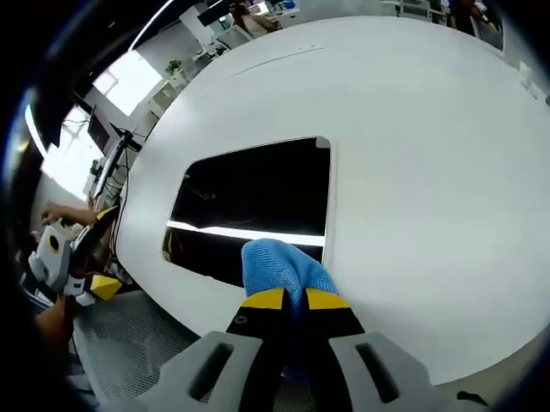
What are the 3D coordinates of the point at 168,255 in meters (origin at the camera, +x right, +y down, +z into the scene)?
(-0.155, 0.064, 0.203)

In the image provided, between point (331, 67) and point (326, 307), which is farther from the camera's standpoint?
point (331, 67)

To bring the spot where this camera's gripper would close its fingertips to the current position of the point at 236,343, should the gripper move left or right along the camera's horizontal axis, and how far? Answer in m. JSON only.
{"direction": "left", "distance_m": 0.029}

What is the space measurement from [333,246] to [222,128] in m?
0.256

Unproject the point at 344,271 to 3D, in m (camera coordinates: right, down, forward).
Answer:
(0.045, 0.048, 0.124)

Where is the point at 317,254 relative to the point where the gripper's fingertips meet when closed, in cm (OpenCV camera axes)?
(1.4, -2.0, 0.5)

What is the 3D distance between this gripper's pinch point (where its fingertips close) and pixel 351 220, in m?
0.064

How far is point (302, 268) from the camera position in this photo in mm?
109

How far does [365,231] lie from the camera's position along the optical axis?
0.427 feet

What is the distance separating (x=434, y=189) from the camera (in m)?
0.117

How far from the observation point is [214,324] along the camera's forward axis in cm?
14.5

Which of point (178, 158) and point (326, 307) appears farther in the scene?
point (178, 158)

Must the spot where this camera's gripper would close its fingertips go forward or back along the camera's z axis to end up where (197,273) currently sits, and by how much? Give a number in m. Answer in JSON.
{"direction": "forward", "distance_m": 0.047}

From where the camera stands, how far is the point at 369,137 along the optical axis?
0.159m

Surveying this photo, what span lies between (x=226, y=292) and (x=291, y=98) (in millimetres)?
265

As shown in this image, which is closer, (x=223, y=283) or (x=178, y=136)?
(x=223, y=283)

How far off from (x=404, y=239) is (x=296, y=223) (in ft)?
0.293

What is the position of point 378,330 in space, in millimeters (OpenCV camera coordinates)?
(70, 90, 97)

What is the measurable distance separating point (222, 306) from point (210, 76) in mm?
713

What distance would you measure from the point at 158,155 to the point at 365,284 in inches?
19.31

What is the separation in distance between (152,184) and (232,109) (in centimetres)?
23.2

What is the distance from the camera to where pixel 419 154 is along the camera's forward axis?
0.132 metres

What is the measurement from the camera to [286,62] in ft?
1.019

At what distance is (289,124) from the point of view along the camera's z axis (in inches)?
8.18

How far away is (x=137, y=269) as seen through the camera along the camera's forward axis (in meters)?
0.237

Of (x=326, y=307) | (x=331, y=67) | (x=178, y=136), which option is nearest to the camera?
(x=326, y=307)

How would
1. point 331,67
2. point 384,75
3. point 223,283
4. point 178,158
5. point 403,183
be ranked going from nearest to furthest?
1. point 403,183
2. point 223,283
3. point 384,75
4. point 331,67
5. point 178,158
